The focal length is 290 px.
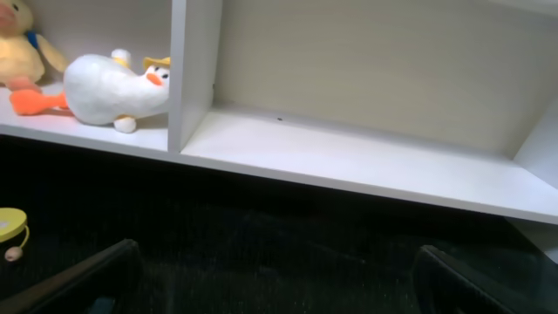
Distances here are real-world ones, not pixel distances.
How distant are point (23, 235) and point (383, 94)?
1.663ft

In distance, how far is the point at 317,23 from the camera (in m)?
0.421

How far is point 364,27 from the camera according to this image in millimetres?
424

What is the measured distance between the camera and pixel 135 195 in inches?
14.83

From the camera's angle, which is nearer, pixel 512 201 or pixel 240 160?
pixel 240 160

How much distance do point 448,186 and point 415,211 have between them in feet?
0.362

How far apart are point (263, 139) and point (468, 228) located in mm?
350

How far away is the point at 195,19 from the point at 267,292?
0.919ft

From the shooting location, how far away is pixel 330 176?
32.2 cm

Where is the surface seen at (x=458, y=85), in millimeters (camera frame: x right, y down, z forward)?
(296, -123, 465)

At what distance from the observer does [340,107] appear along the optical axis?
482 millimetres

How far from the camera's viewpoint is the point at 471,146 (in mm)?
516

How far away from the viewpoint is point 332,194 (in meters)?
0.462

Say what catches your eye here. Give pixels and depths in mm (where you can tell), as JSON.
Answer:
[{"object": "white plush duck", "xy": [114, 87], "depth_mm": 296}, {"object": "wooden handle", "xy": [10, 224]}]

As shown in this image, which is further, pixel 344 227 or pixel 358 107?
pixel 358 107

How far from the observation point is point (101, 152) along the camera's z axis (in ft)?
1.480

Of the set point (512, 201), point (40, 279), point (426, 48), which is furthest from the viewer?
point (426, 48)

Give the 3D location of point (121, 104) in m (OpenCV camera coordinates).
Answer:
(-0.165, -0.059, 0.302)
